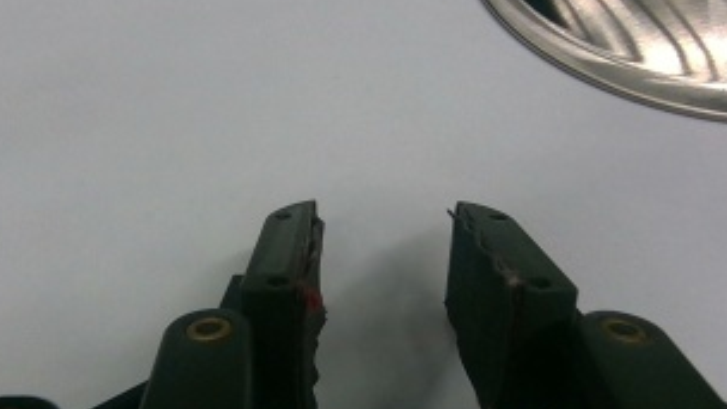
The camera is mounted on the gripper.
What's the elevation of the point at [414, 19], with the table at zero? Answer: 0.0 inches
